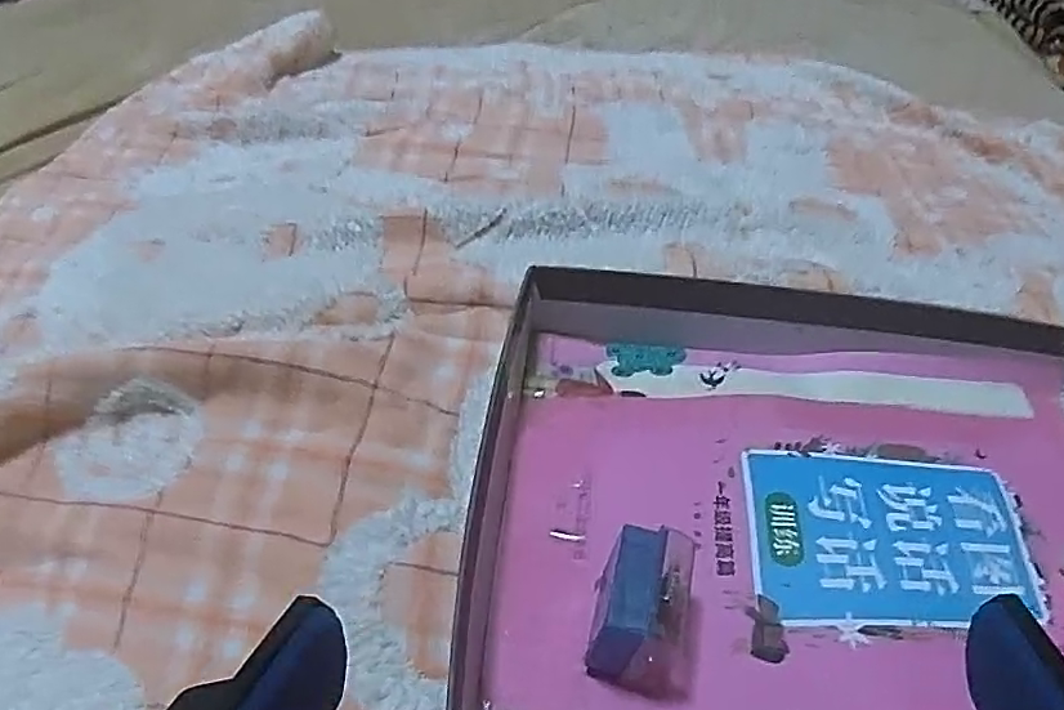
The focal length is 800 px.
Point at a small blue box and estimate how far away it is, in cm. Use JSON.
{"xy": [640, 615], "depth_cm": 23.2}
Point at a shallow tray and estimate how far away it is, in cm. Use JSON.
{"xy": [488, 503], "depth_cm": 26.8}
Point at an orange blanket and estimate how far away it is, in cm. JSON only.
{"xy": [138, 477], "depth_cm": 27.5}
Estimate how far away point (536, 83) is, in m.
0.634
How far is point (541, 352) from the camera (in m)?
0.364
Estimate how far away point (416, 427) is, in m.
0.318
